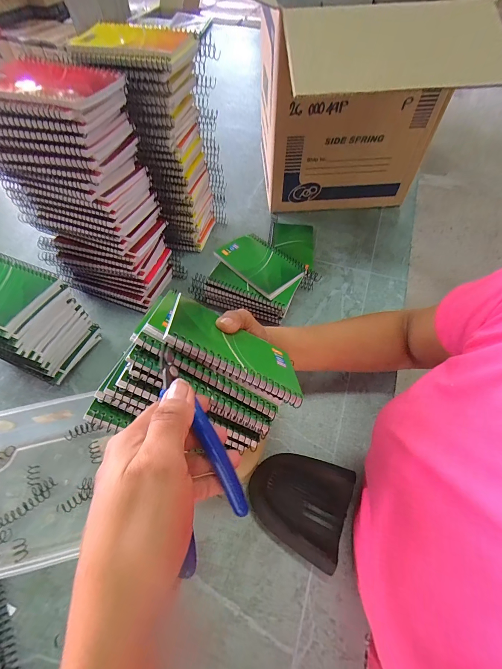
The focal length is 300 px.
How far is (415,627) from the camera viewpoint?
17.2cm

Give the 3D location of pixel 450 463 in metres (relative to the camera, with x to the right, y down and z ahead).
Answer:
(0.125, 0.081, 0.187)

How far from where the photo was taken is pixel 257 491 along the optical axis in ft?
1.094

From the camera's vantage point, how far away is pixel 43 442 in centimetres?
38.8

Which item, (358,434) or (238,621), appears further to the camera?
(358,434)

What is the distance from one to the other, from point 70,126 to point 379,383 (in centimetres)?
45.8

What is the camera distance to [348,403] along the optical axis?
1.330 ft

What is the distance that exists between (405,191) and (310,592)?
2.206 feet

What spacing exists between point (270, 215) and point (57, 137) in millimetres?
408

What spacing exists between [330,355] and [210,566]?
0.265 meters

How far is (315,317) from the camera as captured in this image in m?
0.487

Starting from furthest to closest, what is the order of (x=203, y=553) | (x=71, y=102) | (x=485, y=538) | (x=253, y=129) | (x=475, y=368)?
(x=253, y=129) > (x=203, y=553) > (x=71, y=102) > (x=475, y=368) > (x=485, y=538)

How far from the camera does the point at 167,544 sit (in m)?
0.120

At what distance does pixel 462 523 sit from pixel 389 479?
6.9 cm

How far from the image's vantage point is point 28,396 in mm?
416

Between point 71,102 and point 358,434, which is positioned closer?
point 71,102

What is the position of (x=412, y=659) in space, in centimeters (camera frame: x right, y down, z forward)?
(9.1, 18.4, 16.9)

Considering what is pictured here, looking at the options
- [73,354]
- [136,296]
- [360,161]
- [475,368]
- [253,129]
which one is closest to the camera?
[475,368]

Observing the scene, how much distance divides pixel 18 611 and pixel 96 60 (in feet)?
1.978

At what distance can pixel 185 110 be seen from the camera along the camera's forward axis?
0.434 meters

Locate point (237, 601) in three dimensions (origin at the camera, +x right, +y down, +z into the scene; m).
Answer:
(-0.013, 0.270, 0.302)

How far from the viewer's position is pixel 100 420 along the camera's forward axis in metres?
0.238

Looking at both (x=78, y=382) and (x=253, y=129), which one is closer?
(x=78, y=382)
